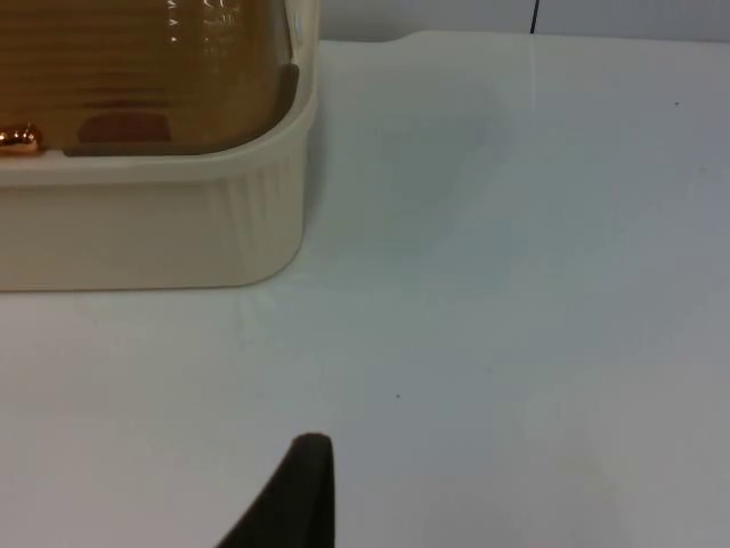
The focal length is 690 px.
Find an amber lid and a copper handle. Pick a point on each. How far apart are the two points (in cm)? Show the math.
Amber lid: at (149, 69), depth ≈ 38.3 cm
Copper handle: at (18, 139), depth ≈ 38.0 cm
Difference across the image ≈ 8.0 cm
Depth difference = 38.3 − 38.0 = 0.3 cm
Straight-line distance = √(difference across the image² + depth difference²) = √(8.0² + 0.3²) = 8.0 cm
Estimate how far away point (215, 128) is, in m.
0.394
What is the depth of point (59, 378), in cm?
45.5
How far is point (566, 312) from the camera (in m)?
0.488
